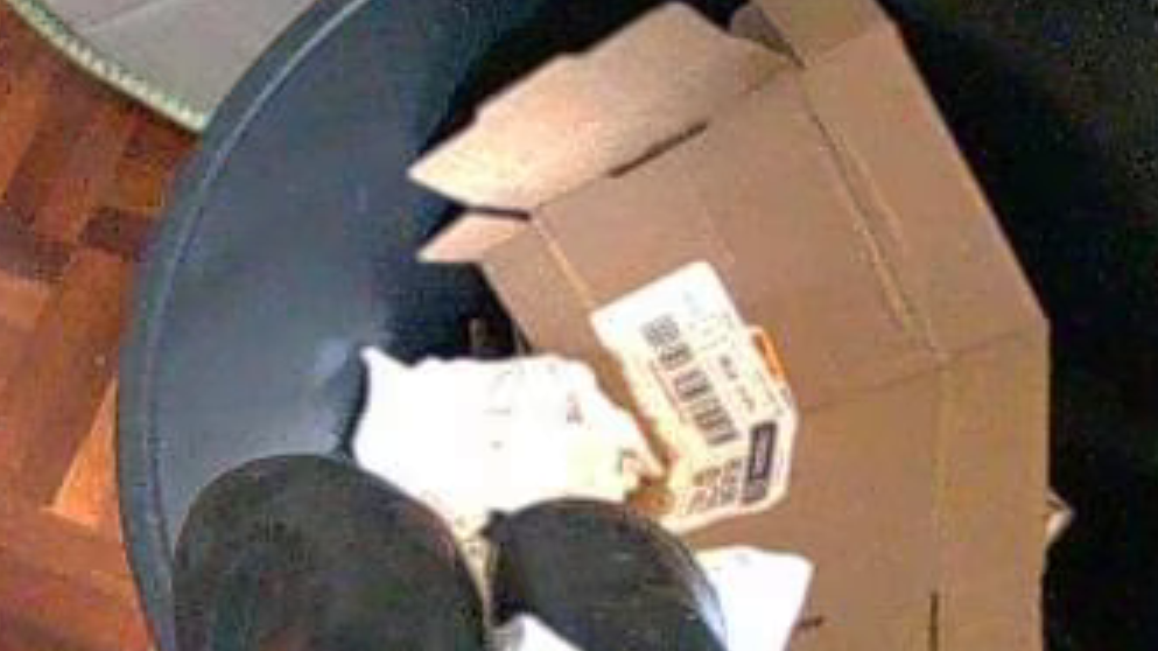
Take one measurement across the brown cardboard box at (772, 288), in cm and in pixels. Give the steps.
True span ~ 19.4 cm
Endpoints: (589, 49), (1041, 638)
Span in the image = sqrt((1041 - 589)**2 + (638 - 49)**2) = 742 px
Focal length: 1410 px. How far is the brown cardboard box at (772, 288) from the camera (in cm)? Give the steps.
Distance = focal length * true span / span in the image = 1410 * 19.4 / 742 = 36.9 cm
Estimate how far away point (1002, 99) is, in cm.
38.3
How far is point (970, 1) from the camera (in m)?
0.362
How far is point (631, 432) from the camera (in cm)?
47.0
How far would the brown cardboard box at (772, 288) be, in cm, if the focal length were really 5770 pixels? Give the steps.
Distance = focal length * true span / span in the image = 5770 * 19.4 / 742 = 150.9 cm
